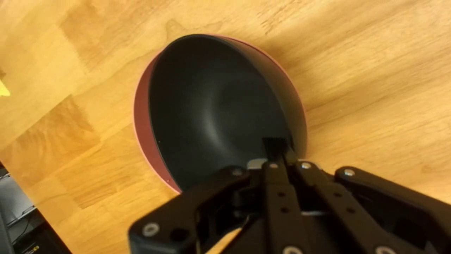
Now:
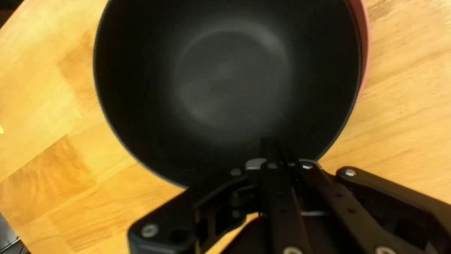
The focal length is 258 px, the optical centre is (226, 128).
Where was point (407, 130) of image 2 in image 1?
[385, 77]
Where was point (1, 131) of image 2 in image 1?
[8, 93]
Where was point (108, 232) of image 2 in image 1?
[113, 188]
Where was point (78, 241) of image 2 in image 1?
[85, 198]
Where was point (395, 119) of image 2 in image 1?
[374, 67]
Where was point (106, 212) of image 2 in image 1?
[110, 169]
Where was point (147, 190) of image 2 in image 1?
hidden
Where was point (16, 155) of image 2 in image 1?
[22, 117]
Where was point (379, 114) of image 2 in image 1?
[360, 63]
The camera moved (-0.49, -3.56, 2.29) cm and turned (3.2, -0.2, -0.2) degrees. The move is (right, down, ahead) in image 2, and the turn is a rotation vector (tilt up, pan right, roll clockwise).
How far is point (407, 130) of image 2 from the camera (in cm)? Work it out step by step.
In image 1: (385, 77)
Lens distortion: small
Without the rotation = (385, 77) rotated by (-3.2, 0.2, 0.2) degrees = (385, 92)
Disparity in y = 92 - 130 = -38 px
Pixels from centre = 92 - 128 = -36 px
Depth = (focal length × move down - pixels from centre × move ahead) / disparity = (258 × (-3.56) - (-36) × 2.29) / (-38) = (-918.48 - (-82.44)) / (-38) = -836.04 / (-38) = 22.0 cm
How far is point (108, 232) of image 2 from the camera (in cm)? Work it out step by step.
In image 1: (113, 188)
Lens distortion: small
Without the rotation = (113, 188) rotated by (-3.2, 0.2, 0.2) degrees = (112, 203)
Disparity in y = 203 - 232 = -29 px
Pixels from centre = 203 - 128 = 75 px
Depth = (focal length × move down - pixels from centre × move ahead) / disparity = (258 × (-3.56) - 75 × 2.29) / (-29) = (-918.48 - 171.75) / (-29) = -1090.23 / (-29) = 37.6 cm
